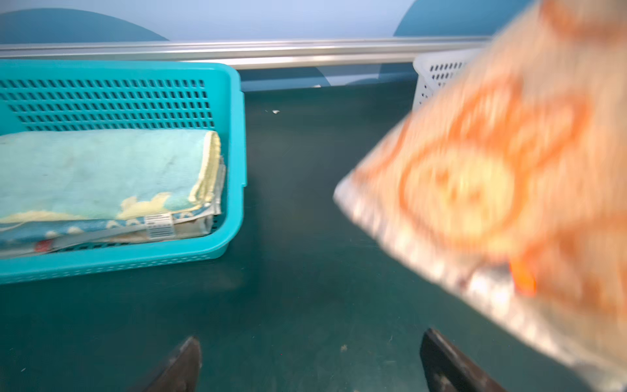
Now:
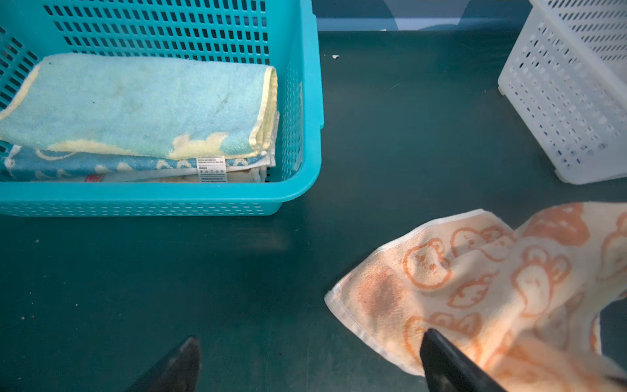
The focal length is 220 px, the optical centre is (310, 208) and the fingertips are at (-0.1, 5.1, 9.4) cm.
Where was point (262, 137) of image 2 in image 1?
[204, 192]
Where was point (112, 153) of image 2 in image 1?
[62, 220]
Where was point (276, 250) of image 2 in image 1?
[224, 288]
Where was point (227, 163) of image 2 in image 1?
[173, 217]
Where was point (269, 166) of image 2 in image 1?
[215, 214]
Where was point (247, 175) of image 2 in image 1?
[193, 225]
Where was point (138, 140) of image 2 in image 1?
[88, 206]
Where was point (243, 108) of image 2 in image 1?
[187, 169]
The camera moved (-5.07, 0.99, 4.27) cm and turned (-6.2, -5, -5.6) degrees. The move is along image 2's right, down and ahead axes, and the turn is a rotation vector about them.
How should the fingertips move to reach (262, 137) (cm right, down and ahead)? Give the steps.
In image 1: (204, 192)
Lens distortion: small
With the camera's turn undone = (204, 192) rotated by (6.2, 5, 5.6) degrees = (228, 160)
Parallax in x = 228 − 262 = -34 px
Pixels from centre = 228 − 310 = -82 px
Depth = (focal length × move right − pixels from centre × move ahead) ÷ parallax = (220 × (-5.07) − (-82) × 4.27) ÷ (-34) = (-1115.4 − (-350.14)) ÷ (-34) = -765.26 ÷ (-34) = 22.5 cm
Right of the camera ≈ -4.9 cm
Down from the camera ≈ -6.9 cm
From the fingertips = (right, down, depth) − fingertips = (-4.9, -6.9, 22.5) − (-0.1, 5.1, 9.4) = (-4.8, -12.0, 13.1) cm
Between the fingers? no
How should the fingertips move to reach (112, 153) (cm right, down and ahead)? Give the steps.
In image 1: (62, 220)
Lens distortion: small, but non-square pixels can throw off triangulation
Depth by eye ≈ 21.6 cm
Right of the camera ≈ -19.5 cm
Down from the camera ≈ -5.1 cm
From the fingertips = (right, down, depth) − fingertips = (-19.5, -5.1, 21.6) − (-0.1, 5.1, 9.4) = (-19.4, -10.2, 12.2) cm
Between the fingers? no
